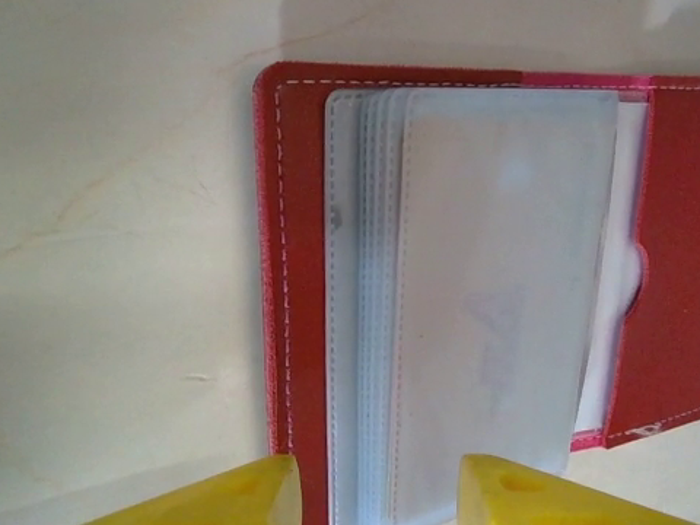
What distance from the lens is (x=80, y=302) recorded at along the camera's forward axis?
0.09m

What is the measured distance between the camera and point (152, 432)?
104 millimetres

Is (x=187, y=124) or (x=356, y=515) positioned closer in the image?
(x=187, y=124)

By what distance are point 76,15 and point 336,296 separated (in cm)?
5.9

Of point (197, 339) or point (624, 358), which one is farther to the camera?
point (624, 358)

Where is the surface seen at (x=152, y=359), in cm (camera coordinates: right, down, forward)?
(-3.4, 1.7, 10.0)

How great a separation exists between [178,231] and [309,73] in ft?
0.11

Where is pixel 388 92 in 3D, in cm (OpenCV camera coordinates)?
(0.7, -2.9, 9.9)

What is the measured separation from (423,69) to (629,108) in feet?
0.19

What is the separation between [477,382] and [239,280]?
5.6cm

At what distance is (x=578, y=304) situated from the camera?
0.13 m

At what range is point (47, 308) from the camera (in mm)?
90

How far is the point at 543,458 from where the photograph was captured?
5.54 inches

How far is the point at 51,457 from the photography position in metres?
0.10

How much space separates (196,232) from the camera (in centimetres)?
9.8

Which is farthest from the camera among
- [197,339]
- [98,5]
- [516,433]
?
[516,433]

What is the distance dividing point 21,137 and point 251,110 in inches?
1.35

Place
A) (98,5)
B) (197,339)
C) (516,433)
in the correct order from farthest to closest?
1. (516,433)
2. (197,339)
3. (98,5)

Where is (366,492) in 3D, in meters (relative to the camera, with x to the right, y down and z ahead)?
(0.004, 0.048, 0.118)

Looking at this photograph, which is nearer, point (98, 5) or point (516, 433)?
point (98, 5)

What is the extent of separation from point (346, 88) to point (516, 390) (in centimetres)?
7.7

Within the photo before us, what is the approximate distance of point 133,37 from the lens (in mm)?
86

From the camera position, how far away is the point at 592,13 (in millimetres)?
126
